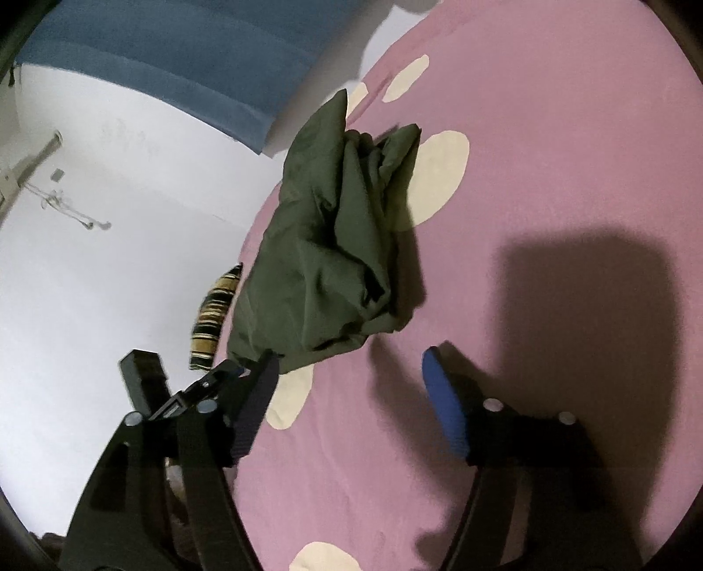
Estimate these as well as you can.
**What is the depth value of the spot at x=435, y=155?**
191 mm

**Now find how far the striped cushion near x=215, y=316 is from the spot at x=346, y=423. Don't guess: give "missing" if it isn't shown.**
758 mm

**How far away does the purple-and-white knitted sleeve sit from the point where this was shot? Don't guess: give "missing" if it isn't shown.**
missing

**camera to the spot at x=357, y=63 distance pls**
577 mm

